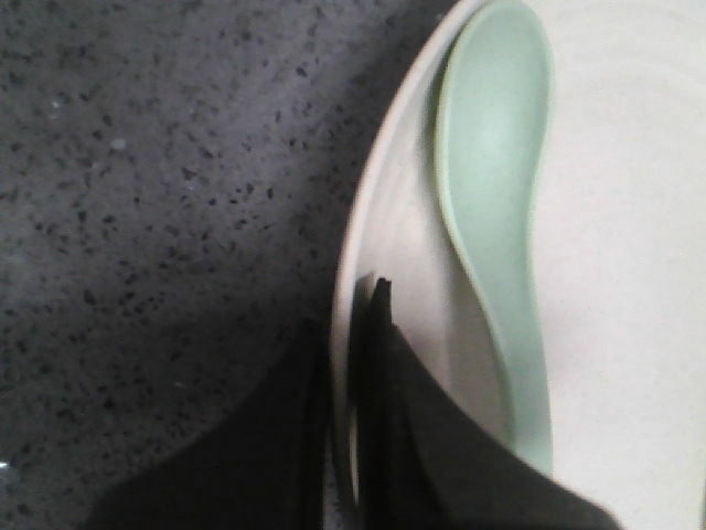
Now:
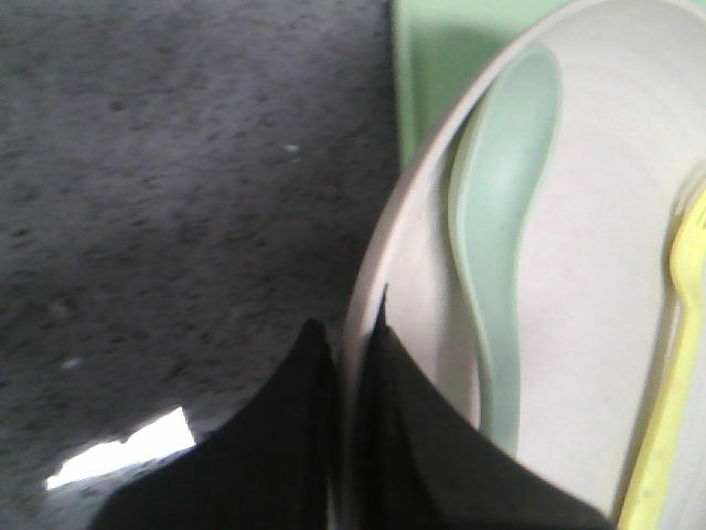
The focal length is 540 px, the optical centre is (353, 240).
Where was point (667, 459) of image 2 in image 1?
out of view
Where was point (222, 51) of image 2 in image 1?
out of view
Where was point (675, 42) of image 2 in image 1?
out of view
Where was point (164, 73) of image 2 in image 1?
out of view
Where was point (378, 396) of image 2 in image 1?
on the gripper
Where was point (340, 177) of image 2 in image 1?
out of view
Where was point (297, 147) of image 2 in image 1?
out of view
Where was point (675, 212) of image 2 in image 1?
out of view
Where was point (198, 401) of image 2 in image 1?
out of view
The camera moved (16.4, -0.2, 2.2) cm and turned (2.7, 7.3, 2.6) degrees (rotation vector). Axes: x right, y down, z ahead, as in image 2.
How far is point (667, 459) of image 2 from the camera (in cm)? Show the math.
Match in image 1: out of view, so can't triangulate
Estimated depth ≈ 21.5 cm
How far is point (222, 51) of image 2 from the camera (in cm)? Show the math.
Match in image 1: out of view, so can't triangulate
Estimated depth ≈ 19.4 cm
